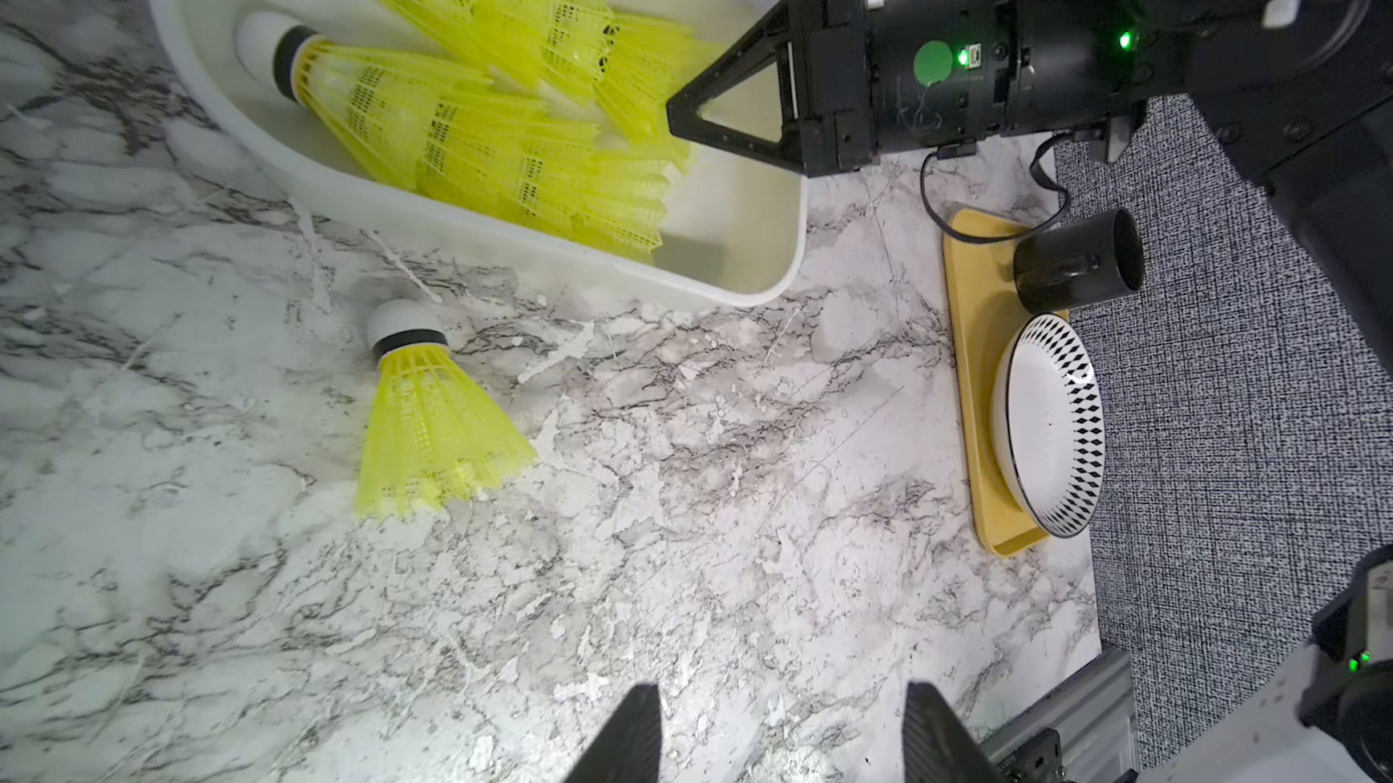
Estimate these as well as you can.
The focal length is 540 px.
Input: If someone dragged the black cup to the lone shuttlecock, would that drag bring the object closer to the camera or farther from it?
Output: closer
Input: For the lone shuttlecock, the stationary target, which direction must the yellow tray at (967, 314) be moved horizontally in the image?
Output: left
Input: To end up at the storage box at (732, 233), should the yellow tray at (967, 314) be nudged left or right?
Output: left
